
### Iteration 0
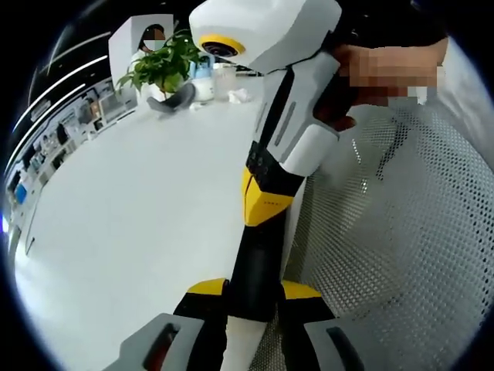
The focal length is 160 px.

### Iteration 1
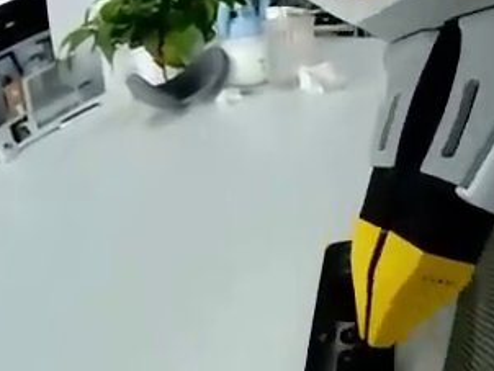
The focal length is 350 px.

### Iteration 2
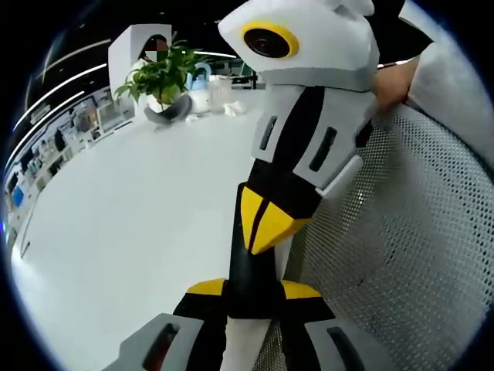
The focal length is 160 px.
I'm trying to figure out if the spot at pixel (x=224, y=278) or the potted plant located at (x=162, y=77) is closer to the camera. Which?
The spot at pixel (x=224, y=278) is closer to the camera.

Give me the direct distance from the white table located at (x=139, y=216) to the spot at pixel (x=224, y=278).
Straight line: 0.141 meters.

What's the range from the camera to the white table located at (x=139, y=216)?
It's roughly 0.174 meters from the lens.

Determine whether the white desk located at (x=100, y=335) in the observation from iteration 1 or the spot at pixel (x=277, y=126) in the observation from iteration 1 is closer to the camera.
The white desk located at (x=100, y=335) in the observation from iteration 1.

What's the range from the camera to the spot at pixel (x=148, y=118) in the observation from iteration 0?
Depth: 0.465 meters.

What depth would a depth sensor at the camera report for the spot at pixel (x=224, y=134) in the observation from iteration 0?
The camera is 0.302 meters from the spot at pixel (x=224, y=134) in the observation from iteration 0.

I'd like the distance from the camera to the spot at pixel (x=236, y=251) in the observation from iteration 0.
Around 0.144 meters.

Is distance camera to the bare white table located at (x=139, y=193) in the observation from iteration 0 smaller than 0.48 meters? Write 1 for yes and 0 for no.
1

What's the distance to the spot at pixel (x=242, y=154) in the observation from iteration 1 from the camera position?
Maybe 0.354 meters.

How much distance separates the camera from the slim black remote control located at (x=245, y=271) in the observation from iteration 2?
It's roughly 0.119 meters from the lens.

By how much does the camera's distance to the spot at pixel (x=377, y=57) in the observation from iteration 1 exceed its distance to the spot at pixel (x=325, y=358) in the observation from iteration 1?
The spot at pixel (x=377, y=57) in the observation from iteration 1 is farther by 0.666 meters.

